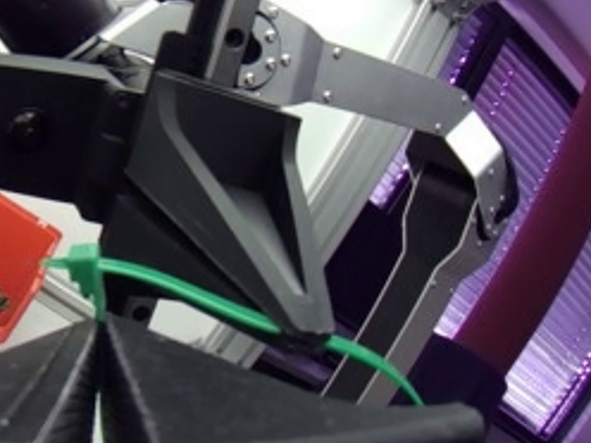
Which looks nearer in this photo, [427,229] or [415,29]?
[427,229]

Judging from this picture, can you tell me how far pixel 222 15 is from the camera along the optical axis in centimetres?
15.7

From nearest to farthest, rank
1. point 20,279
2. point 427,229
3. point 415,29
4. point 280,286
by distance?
point 280,286, point 427,229, point 20,279, point 415,29

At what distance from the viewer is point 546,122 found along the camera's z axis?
9.827 ft

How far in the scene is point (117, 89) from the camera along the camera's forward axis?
0.533 feet

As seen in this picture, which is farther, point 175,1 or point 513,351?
point 513,351

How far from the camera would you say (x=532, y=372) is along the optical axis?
3.25 metres

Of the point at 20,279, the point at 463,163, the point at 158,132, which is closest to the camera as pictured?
the point at 158,132

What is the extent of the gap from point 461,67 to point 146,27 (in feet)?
9.30

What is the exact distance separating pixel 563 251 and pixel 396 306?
7.445ft

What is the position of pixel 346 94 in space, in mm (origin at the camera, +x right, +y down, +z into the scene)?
(33, -73, 315)

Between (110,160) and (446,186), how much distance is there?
301mm

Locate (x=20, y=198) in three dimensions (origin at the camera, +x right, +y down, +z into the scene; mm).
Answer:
(-406, -32, 727)

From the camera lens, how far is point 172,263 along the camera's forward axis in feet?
0.44

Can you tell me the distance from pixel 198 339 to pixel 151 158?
0.72 m

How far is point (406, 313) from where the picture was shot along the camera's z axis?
1.325 feet

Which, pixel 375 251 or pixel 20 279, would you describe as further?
pixel 375 251

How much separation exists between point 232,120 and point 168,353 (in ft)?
0.30

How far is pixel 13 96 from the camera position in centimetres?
15.2

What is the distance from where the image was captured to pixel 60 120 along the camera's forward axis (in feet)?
0.54

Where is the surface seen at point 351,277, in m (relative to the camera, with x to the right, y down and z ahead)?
(0.215, 0.205, 2.012)

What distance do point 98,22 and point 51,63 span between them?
50 millimetres

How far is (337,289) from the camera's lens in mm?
2010
